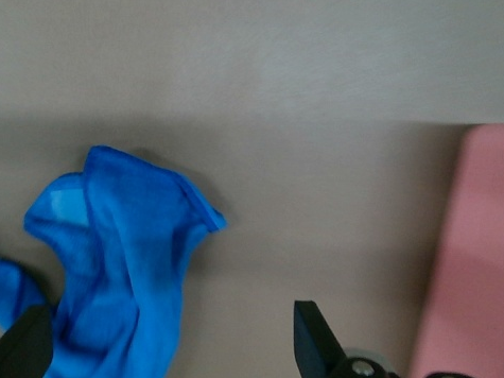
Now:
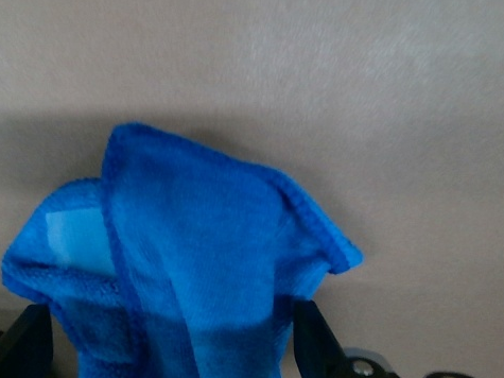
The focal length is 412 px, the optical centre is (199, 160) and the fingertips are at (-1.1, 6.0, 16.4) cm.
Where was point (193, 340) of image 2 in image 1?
[127, 260]
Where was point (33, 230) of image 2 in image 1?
[43, 201]
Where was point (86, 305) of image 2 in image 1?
[71, 243]
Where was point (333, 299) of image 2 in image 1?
[215, 246]
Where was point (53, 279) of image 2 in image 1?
[53, 228]
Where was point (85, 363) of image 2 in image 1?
[69, 277]
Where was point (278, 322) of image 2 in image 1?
[177, 256]
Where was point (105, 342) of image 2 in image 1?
[81, 264]
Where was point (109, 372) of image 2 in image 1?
[83, 280]
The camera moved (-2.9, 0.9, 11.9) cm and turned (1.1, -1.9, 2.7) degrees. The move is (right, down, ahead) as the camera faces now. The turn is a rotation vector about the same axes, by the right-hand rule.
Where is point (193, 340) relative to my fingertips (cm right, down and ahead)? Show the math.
Match in image 1: (127, 260)
Lens distortion: small
Corrected for the turn = (127, 260) rotated by (-1.1, 1.9, -2.7) degrees = (146, 271)
Parallax in y = 271 − 340 = -69 px
Pixels from centre = 271 − 160 = 111 px
Depth = (focal length × move down − pixels from centre × move ahead) / parallax = (412 × 0.9 − 111 × 11.9) / (-69) = (370.8 − 1320.9) / (-69) = -950.1 / (-69) = 13.8 cm
Right of the camera = (x − centre x) × depth / focal length = (193 − 199) × 13.8 / 412 = -0.2 cm
Down from the camera = (y − centre y) × depth / focal length = (340 − 160) × 13.8 / 412 = 6.0 cm
Offset = (right, down, depth) − fingertips = (-0.2, 6.0, 13.8) − (-1.1, 6.0, 16.4) = (0.9, 0.0, -2.6) cm
Between the fingers? maybe
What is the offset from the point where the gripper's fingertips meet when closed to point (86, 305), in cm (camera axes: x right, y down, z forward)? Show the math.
Match in image 1: (71, 243)
Lens distortion: small
Corrected for the turn = (71, 243) rotated by (-1.1, 1.9, -2.7) degrees = (90, 256)
Parallax in y = 256 − 305 = -49 px
Pixels from centre = 256 − 160 = 96 px
Depth = (focal length × move down − pixels from centre × move ahead) / parallax = (412 × 0.9 − 96 × 11.9) / (-49) = (370.8 − 1142.4) / (-49) = -771.6 / (-49) = 15.7 cm
Right of the camera = (x − centre x) × depth / focal length = (86 − 199) × 15.7 / 412 = -4.3 cm
Down from the camera = (y − centre y) × depth / focal length = (305 − 160) × 15.7 / 412 = 5.5 cm
Offset = (right, down, depth) − fingertips = (-4.3, 5.5, 15.7) − (-1.1, 6.0, 16.4) = (-3.2, -0.5, -0.7) cm
Between the fingers? maybe
